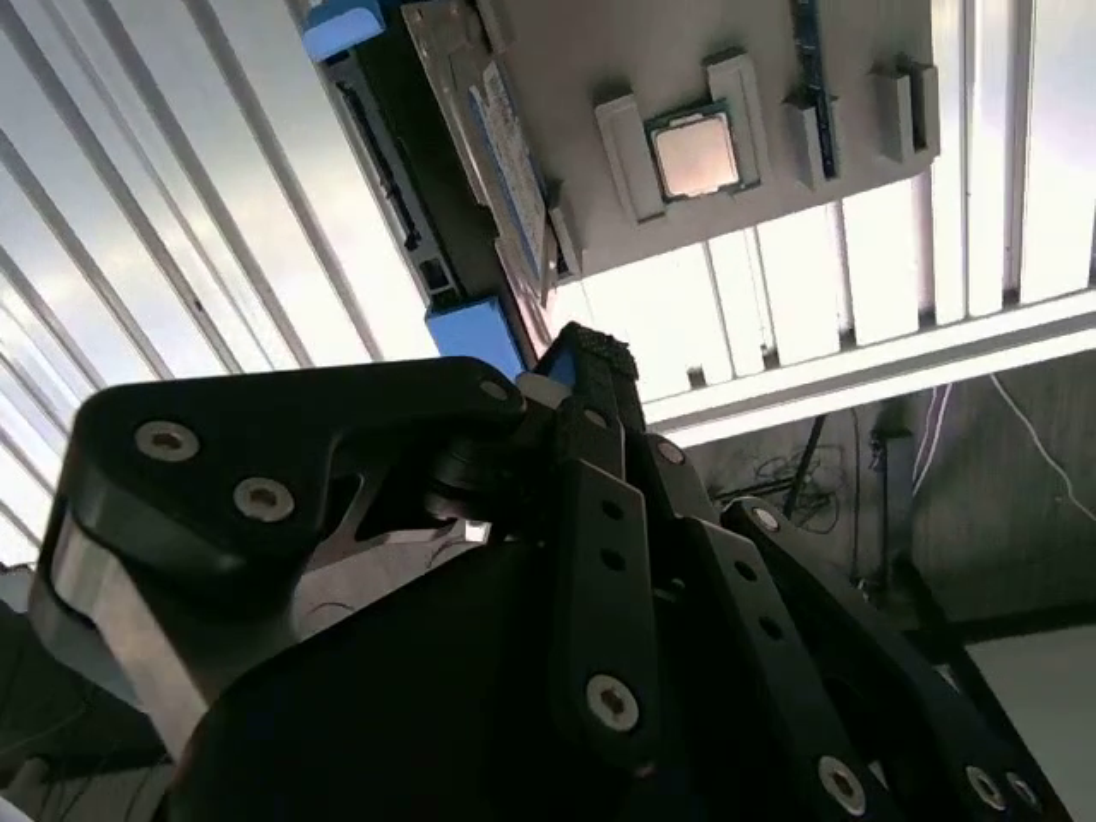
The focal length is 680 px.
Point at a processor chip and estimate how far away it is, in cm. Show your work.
Location: (694, 149)
Opposite edges: (686, 118), (705, 194)
Apparent span = √((705 - 686)² + (194 - 118)²) = 78 px
Real span ≈ 3.3 cm
Distance from the camera = focal length × real span / apparent span = 680 × 3.3 / 78 = 28.8 cm
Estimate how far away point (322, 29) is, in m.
0.138
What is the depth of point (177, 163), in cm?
31.3
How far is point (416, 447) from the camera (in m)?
0.102
